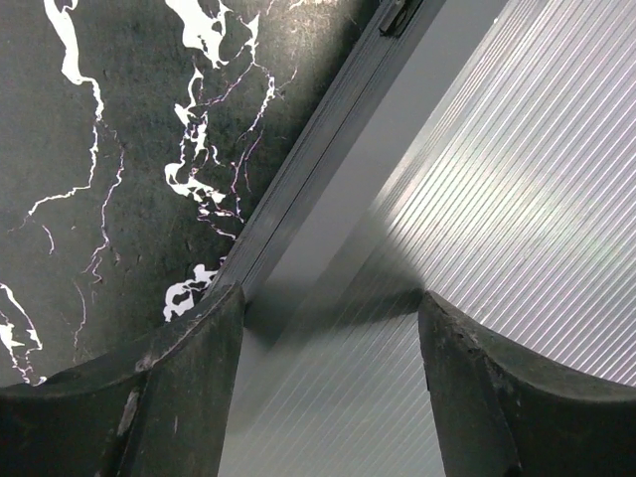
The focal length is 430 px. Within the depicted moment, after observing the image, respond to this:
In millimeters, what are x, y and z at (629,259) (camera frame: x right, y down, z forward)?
(116, 8, 153)

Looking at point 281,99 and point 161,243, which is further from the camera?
point 161,243

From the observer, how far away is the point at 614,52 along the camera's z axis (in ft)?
0.39

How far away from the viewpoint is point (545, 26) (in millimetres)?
113

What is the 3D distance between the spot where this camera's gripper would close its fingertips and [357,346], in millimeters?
21

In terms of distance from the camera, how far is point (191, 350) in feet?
0.31

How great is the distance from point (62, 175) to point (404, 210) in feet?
0.54

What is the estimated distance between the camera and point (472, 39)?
112 mm

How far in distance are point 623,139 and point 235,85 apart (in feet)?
0.51

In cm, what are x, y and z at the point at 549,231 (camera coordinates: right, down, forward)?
(7.9, -0.3, 14.2)

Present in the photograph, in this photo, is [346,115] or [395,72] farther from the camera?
[346,115]

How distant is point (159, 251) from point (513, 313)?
17.3cm

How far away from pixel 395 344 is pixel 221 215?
118 millimetres

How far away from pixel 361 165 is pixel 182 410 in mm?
78

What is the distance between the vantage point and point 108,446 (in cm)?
6.2

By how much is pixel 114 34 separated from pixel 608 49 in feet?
0.60

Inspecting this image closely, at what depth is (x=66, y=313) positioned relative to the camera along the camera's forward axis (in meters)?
0.24

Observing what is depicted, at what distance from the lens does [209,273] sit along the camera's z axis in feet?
0.78

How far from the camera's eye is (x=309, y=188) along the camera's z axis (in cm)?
14.3

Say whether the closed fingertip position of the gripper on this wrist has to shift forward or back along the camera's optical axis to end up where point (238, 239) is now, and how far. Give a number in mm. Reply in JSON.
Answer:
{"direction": "forward", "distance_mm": 64}

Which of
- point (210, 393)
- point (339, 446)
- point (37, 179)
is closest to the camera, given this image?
point (210, 393)

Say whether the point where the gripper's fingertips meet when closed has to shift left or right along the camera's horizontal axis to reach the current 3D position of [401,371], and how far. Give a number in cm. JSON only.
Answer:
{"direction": "right", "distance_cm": 2.7}

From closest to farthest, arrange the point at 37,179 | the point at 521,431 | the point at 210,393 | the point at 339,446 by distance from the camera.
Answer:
the point at 521,431
the point at 210,393
the point at 339,446
the point at 37,179

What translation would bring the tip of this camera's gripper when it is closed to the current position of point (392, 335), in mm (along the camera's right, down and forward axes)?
(22, 15, 1)

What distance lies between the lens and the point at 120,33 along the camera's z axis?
18.5cm

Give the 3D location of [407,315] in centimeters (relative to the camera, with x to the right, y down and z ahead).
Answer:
(3.1, 2.7, 14.8)

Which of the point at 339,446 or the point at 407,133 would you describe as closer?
the point at 407,133
